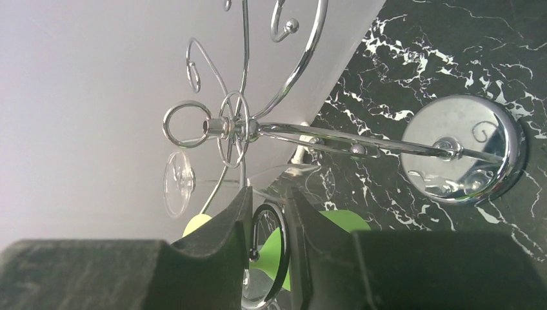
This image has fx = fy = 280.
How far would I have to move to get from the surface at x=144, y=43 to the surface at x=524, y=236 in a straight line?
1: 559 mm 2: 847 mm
1
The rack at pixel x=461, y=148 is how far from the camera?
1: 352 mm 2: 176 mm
1
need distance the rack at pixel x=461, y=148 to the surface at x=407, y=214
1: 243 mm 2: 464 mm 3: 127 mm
3
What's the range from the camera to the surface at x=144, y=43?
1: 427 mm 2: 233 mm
1
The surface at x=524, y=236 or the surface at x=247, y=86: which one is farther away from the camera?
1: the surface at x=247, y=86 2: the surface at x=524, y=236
1
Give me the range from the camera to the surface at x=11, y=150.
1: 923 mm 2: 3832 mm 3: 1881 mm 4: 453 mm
4
